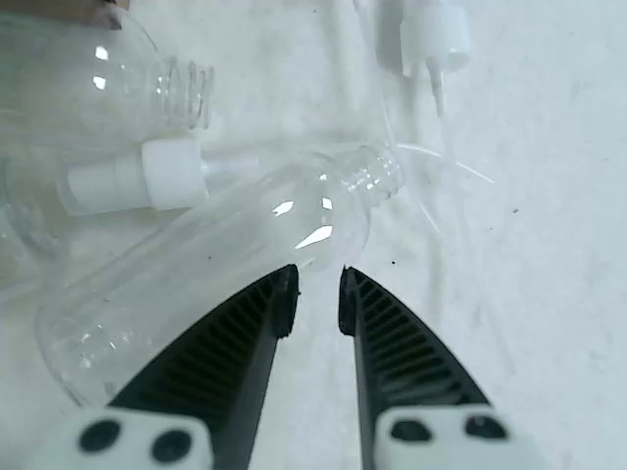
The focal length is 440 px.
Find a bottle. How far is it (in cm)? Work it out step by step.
Location: (304, 214)
Edge pixels: (48, 364), (396, 163)
Size in pixels = √((396 - 48)² + (364 - 163)²) = 402 px
Physical size ≈ 14.6 cm
Depth = focal length · physical size / size in pixels = 440 · 14.6 / 402 = 16.0 cm
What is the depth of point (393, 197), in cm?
17.9
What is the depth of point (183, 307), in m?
0.161
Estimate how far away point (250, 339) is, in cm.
10.5
